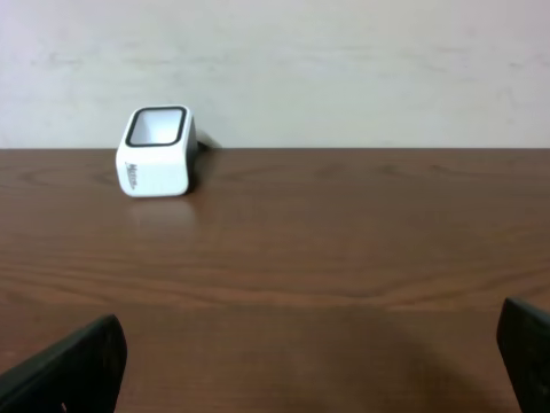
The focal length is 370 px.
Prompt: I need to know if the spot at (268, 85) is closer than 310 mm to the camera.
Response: No.

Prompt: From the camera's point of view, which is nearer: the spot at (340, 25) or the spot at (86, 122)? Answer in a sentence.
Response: The nearer one is the spot at (340, 25).

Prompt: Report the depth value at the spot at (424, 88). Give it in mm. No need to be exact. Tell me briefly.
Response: Estimated at 536 mm.

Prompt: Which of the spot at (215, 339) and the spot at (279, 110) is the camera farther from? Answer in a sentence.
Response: The spot at (279, 110) is farther.

